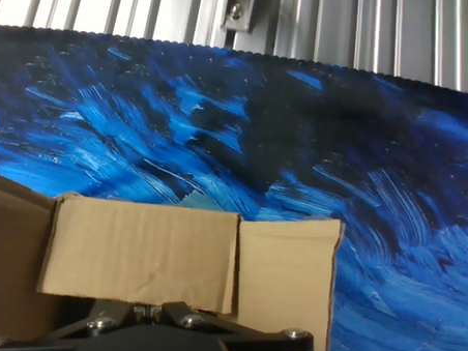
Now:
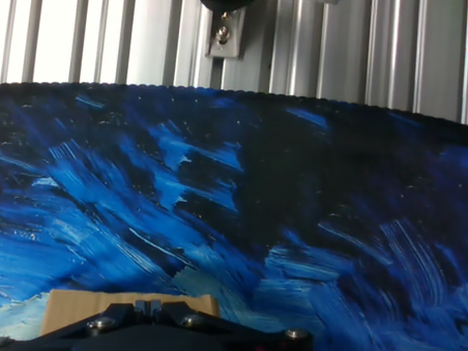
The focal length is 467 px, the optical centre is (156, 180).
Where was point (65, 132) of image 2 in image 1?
[95, 77]
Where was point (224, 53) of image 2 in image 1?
[236, 26]
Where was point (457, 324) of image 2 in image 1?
[440, 263]
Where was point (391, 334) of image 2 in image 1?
[381, 269]
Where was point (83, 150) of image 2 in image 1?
[109, 92]
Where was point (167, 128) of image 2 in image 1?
[183, 81]
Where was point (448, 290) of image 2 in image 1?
[431, 232]
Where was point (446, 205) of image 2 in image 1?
[425, 160]
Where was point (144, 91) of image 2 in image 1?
[167, 48]
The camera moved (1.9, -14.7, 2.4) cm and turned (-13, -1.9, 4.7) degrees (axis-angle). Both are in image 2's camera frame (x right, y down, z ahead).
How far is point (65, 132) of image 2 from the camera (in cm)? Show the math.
In image 1: (95, 77)
Lens distortion: small
Without the rotation = (95, 77) rotated by (13, 1.9, -4.7) degrees = (93, -36)
Disparity in y = -36 - 132 = -168 px
Pixels from centre = -36 - 180 = -216 px
Depth = (focal length * move down - pixels from centre * move ahead) / disparity = (467 * (-14.7) - (-216) * 2.4) / (-168) = (-6864.9 - (-518.4)) / (-168) = -6346.5 / (-168) = 37.8 cm
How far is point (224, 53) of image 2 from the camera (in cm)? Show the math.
In image 1: (236, 26)
Lens distortion: small
Without the rotation = (236, 26) rotated by (13, 1.9, -4.7) degrees = (243, -113)
Disparity in y = -113 - 53 = -166 px
Pixels from centre = -113 - 180 = -293 px
Depth = (focal length * move down - pixels from centre * move ahead) / disparity = (467 * (-14.7) - (-293) * 2.4) / (-166) = (-6864.9 - (-703.2)) / (-166) = -6161.7 / (-166) = 37.1 cm
